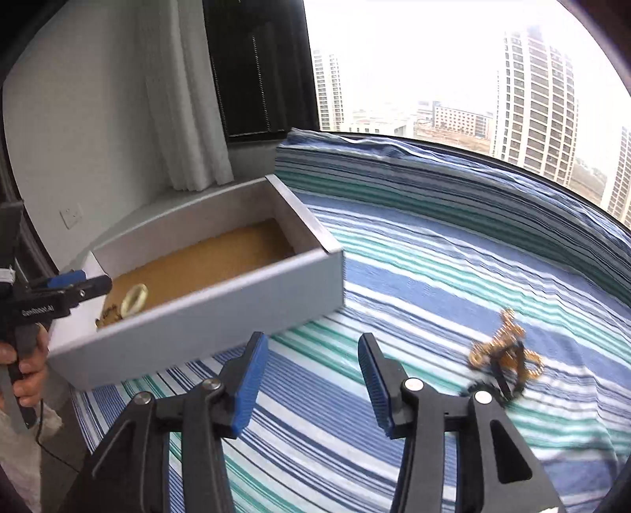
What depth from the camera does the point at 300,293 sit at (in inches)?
10.47

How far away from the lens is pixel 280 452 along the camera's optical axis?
188mm

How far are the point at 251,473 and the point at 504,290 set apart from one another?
0.426 metres

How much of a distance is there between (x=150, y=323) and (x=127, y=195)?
2.925ft

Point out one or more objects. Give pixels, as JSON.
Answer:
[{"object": "dark green bead bracelet", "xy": [507, 357]}]

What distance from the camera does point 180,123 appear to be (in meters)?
0.601

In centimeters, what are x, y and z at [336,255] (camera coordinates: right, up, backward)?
(2.5, 1.7, -25.4)

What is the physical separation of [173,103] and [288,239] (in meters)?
0.655

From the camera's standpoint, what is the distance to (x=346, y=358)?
0.264 m

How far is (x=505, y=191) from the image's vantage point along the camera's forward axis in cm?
35.7

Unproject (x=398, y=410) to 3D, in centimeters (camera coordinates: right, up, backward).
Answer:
(2.9, -4.6, -6.8)

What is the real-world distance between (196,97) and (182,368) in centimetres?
77.2

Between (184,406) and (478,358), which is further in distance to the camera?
(478,358)

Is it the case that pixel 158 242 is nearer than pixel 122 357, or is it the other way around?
pixel 122 357

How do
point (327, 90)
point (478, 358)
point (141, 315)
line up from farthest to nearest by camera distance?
1. point (327, 90)
2. point (478, 358)
3. point (141, 315)

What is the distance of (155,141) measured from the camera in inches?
29.90

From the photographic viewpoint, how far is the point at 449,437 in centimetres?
17.4

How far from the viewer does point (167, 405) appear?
6.6cm
